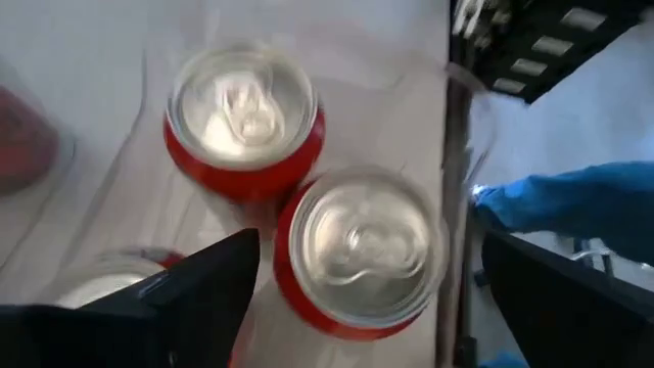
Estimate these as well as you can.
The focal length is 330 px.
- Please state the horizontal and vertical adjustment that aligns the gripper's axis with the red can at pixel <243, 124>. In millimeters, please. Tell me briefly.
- Shift 41 mm to the left and 36 mm up.
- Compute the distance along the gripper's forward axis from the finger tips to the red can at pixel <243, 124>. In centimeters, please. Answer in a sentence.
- Measured along the approach axis, the fingertips are short of the red can at pixel <243, 124> by 2.3 cm.
